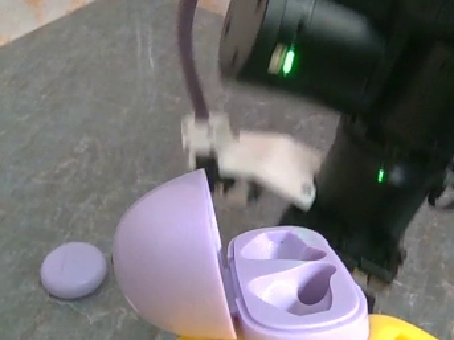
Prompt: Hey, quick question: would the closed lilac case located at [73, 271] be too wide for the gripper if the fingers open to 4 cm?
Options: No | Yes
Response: Yes

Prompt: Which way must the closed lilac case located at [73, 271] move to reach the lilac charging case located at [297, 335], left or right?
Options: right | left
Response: right

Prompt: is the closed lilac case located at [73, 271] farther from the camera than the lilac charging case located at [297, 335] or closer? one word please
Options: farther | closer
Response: farther

